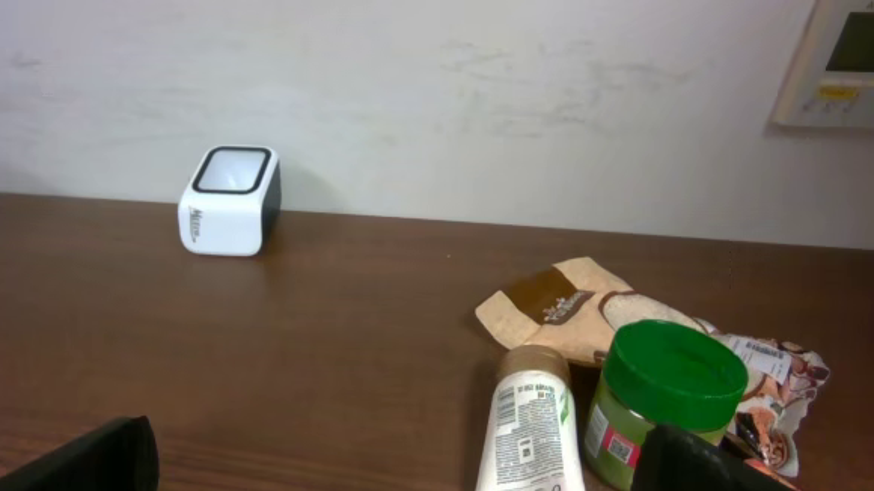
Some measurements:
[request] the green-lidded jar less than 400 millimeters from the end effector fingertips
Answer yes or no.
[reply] Yes
